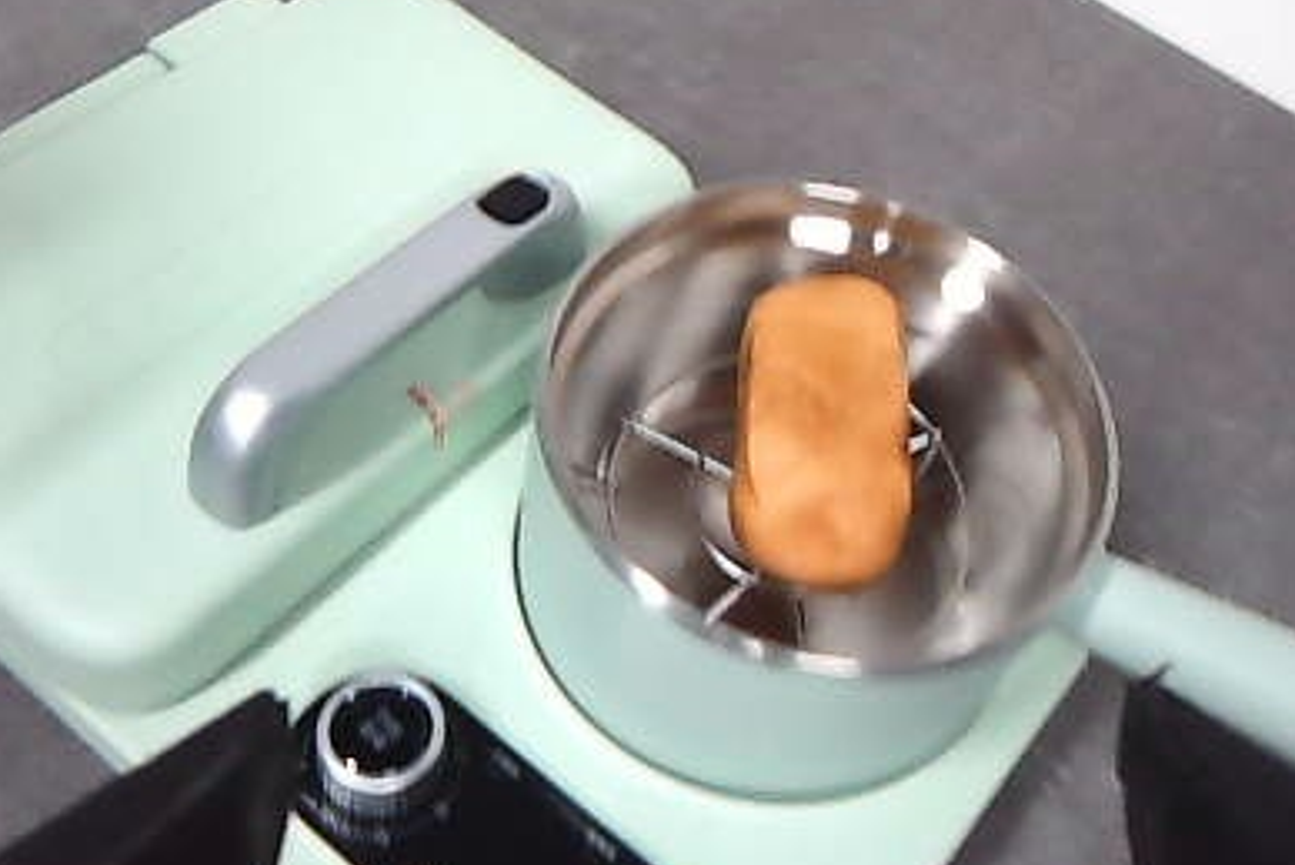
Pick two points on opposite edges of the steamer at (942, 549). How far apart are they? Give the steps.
Physical size ≈ 14.7 cm
Edges: (923, 216), (953, 736)
Size in pixels = √((953 − 923)² + (736 − 216)²) = 521 px
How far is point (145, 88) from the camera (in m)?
0.49
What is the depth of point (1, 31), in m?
0.61
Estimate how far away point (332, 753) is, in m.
0.38
